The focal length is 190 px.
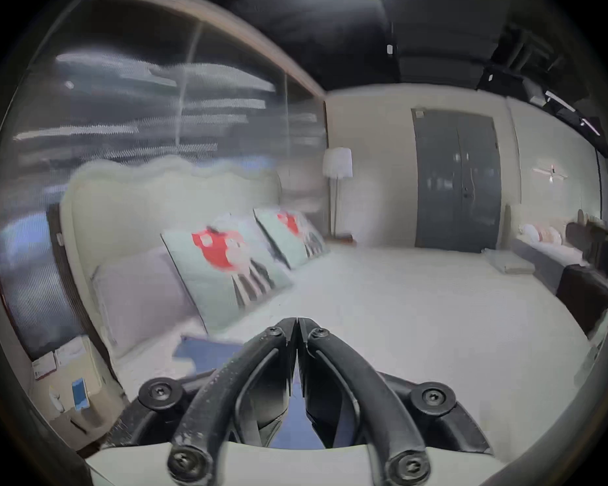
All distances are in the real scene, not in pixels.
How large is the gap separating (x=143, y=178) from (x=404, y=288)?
4.086 feet

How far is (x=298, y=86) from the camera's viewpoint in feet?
6.06

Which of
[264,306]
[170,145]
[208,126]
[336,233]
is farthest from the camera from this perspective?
[336,233]

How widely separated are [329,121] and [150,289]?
3.21 m

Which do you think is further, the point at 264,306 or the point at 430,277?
the point at 430,277

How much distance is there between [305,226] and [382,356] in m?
0.86

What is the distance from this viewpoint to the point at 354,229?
288.3 centimetres

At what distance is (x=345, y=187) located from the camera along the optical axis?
9.143ft

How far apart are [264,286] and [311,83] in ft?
9.39

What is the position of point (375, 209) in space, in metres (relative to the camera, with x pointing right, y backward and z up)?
(1.078, -2.667, 0.503)

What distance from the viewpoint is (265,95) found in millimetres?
1365

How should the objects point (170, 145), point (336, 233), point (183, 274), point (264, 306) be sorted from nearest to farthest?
1. point (183, 274)
2. point (264, 306)
3. point (170, 145)
4. point (336, 233)

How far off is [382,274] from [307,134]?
2.03 meters

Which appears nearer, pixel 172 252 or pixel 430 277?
pixel 172 252

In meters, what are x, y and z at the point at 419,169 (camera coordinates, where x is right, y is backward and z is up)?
(1.668, -2.226, 1.054)

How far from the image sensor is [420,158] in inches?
85.76

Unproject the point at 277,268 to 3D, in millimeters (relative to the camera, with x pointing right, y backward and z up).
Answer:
(-106, -734, -103)

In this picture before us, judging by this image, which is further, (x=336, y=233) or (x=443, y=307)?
(x=336, y=233)

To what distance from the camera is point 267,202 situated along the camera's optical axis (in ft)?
4.63

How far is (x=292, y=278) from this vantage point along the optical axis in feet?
2.82

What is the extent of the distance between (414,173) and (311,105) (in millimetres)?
1770

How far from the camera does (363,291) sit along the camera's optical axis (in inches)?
27.89

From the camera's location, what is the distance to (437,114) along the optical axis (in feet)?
6.03
